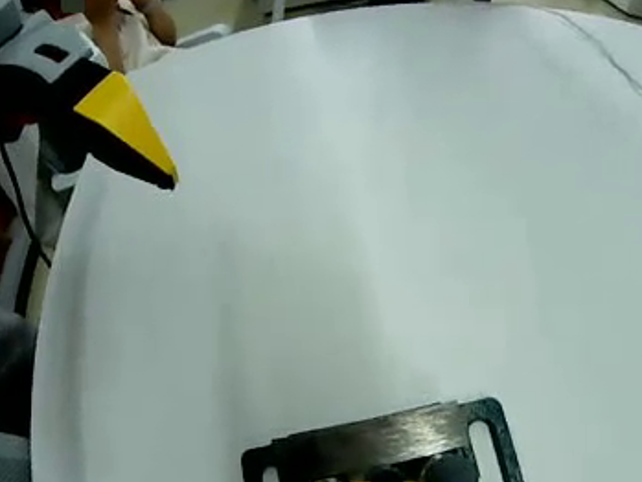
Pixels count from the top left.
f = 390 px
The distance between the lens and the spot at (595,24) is 41 cm.
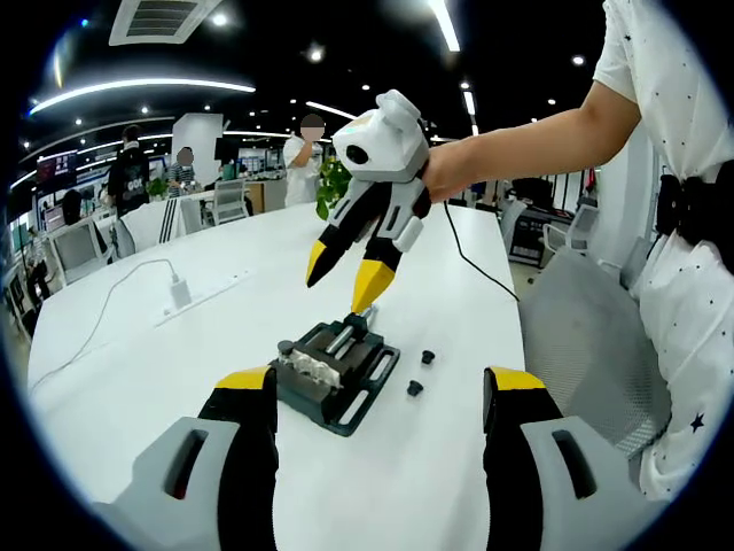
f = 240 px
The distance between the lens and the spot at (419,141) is 20 cm.
